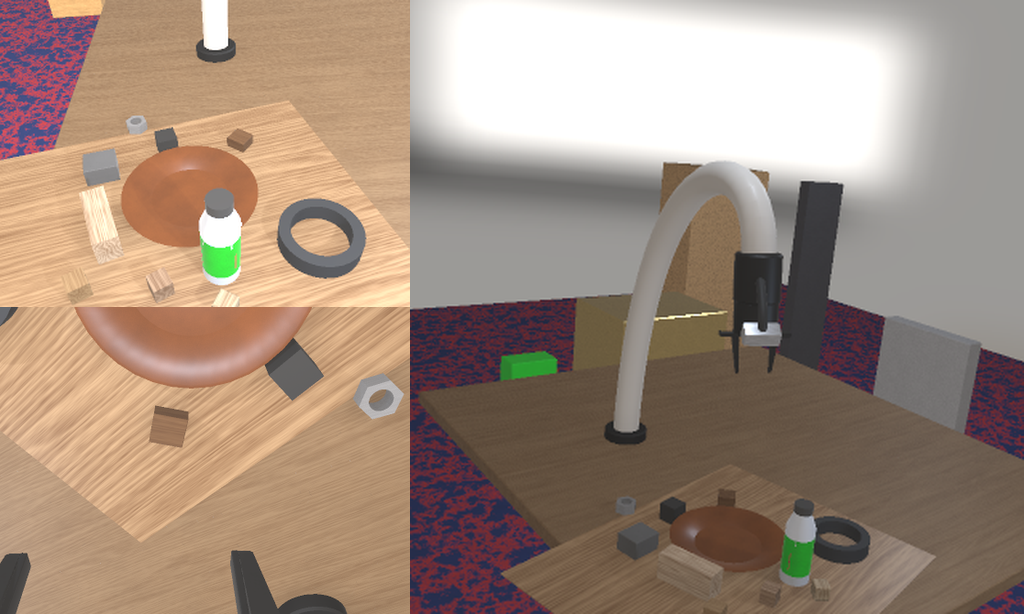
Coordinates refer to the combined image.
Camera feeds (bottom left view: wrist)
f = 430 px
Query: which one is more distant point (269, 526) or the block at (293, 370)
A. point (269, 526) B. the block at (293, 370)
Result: A
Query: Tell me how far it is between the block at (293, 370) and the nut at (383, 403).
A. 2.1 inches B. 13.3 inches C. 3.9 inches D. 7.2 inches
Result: C
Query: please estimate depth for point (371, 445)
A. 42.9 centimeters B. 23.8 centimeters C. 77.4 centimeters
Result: A
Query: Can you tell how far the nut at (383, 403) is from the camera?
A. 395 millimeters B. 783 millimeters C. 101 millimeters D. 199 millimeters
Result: A
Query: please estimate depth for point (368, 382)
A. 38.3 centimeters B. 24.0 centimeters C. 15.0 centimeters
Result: A
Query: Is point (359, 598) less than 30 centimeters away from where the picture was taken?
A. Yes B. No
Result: B
